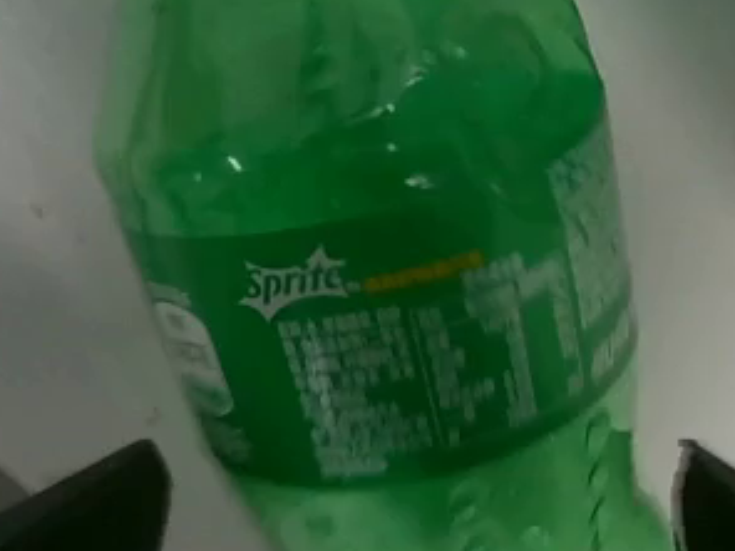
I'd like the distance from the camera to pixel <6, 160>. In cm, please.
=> 14.7 centimetres
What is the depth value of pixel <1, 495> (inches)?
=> 6.5 inches
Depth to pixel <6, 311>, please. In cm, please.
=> 15.4 centimetres
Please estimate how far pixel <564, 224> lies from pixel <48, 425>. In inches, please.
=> 3.9 inches
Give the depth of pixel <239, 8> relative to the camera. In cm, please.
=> 10.0 centimetres
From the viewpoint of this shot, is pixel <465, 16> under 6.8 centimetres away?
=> No
